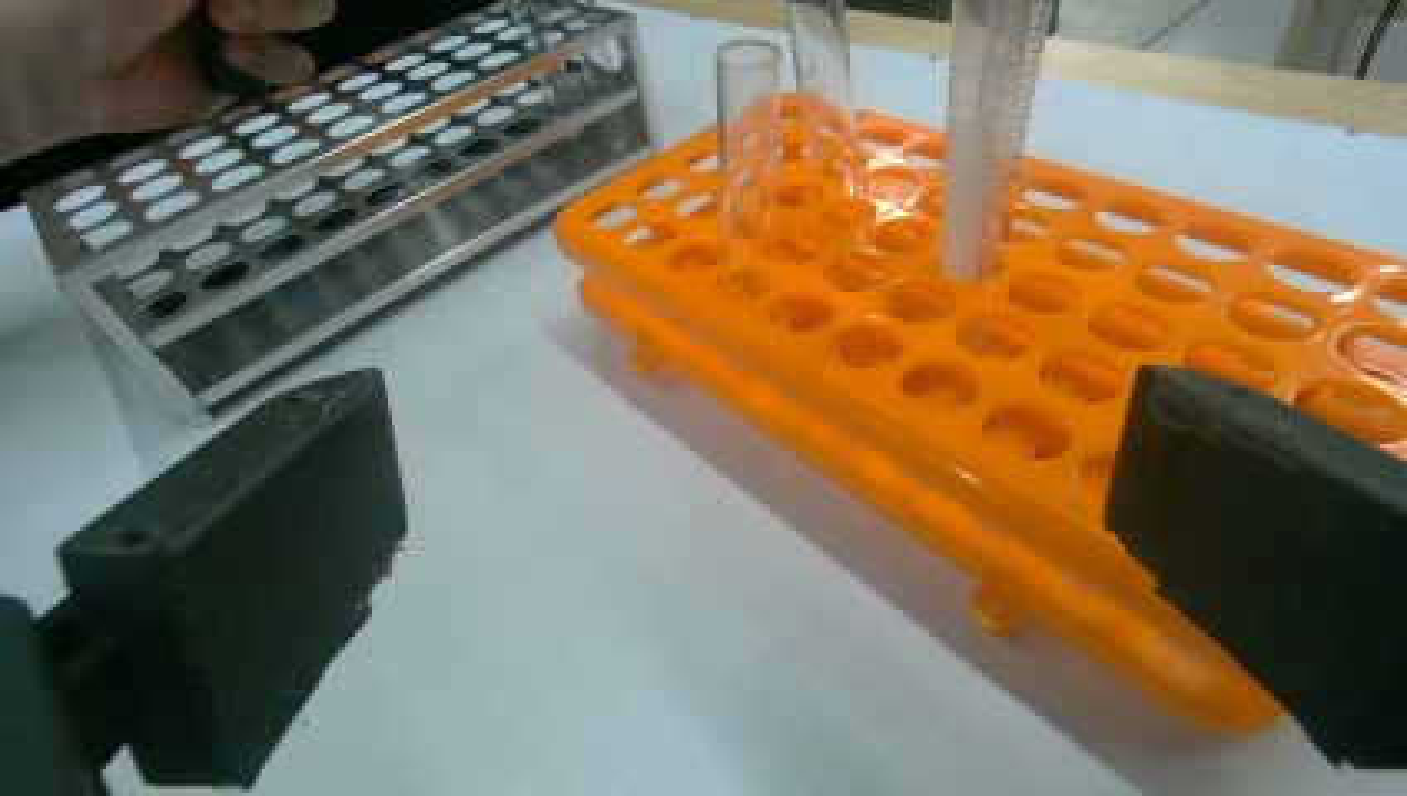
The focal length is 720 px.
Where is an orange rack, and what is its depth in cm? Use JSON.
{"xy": [940, 386], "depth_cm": 17.6}
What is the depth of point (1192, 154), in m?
0.310
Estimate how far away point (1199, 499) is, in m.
0.075
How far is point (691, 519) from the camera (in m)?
0.215
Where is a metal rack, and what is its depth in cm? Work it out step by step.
Pixel: (306, 230)
Edges: (90, 315), (646, 87)
Size in pixels = sqrt((646 - 90)^2 + (315 - 87)^2) = 601 px
Actual size ≈ 24.0 cm
Distance from the camera = focal length * actual size / size in pixels = 720 * 24.0 / 601 = 28.8 cm
